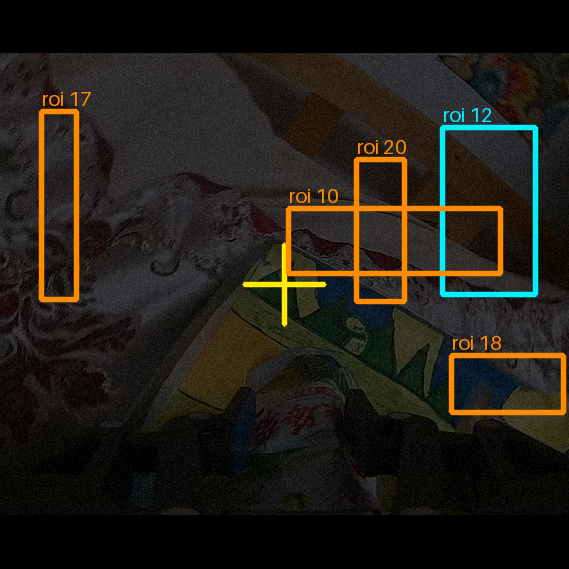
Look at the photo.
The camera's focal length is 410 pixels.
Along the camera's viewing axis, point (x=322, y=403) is 13.5 cm out.
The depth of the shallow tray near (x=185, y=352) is 20.6 cm.
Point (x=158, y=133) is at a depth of 32.9 cm.
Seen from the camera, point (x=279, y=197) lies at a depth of 37.4 cm.
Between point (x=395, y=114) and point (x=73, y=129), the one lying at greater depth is point (x=395, y=114).
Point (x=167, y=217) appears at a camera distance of 28.0 cm.
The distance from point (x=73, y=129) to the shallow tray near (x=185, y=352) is 18.4 cm.
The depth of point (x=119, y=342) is 18.7 cm.
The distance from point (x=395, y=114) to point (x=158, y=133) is 28.6 cm.
